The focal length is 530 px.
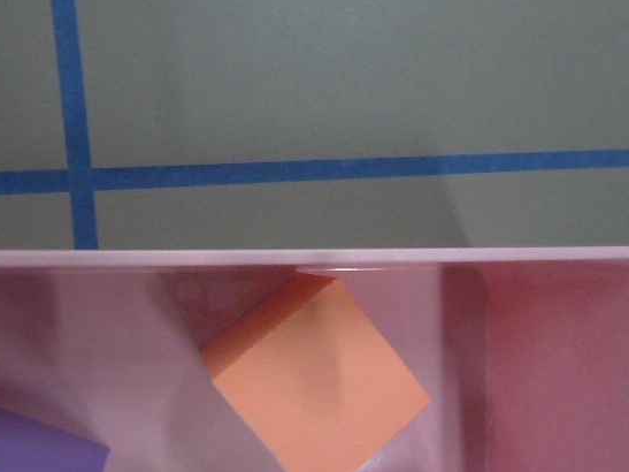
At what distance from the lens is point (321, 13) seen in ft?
0.89

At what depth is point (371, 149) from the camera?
0.28 metres

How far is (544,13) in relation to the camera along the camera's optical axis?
1.005 feet

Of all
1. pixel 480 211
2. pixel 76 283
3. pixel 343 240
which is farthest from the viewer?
pixel 480 211

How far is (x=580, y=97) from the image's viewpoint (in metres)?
0.31

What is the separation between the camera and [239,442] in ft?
0.85

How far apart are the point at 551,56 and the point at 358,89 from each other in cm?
11.9

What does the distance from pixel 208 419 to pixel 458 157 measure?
187 mm

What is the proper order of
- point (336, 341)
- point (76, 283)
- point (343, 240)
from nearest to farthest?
point (336, 341) → point (76, 283) → point (343, 240)

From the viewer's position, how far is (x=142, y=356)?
0.808 feet

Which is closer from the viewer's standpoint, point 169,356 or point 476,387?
point 169,356

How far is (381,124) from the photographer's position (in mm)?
281

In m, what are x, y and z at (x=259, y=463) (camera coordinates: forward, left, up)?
(0.260, 0.027, -0.111)

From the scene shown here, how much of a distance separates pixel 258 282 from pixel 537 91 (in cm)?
19.1

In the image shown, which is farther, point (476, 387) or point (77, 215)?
point (476, 387)

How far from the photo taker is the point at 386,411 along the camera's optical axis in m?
0.21

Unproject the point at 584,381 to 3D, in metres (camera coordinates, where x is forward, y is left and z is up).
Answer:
(0.232, -0.116, -0.063)

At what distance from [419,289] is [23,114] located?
8.22 inches

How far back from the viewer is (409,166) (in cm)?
28.5

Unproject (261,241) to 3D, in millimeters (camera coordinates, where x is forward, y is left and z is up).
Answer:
(264, 26, -3)

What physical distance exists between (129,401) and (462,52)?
247 millimetres

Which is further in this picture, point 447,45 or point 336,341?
point 447,45

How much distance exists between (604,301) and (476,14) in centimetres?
16.8
